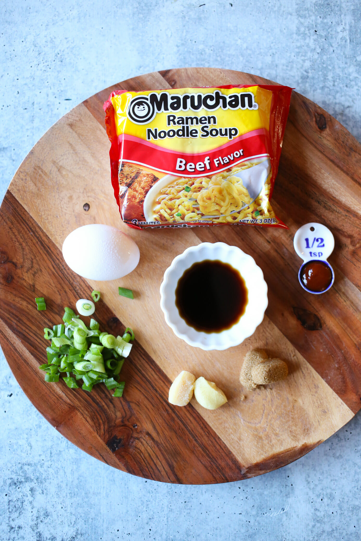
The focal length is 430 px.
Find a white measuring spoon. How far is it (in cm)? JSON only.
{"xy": [314, 248], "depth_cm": 33.5}
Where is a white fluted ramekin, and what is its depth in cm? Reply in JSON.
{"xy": [251, 286], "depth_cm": 33.0}
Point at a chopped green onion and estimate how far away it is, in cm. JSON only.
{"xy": [85, 354], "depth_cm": 33.6}
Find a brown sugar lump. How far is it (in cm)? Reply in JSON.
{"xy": [261, 369], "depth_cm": 31.9}
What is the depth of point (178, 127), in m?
0.31
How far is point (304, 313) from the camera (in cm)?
33.8
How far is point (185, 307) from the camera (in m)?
0.34
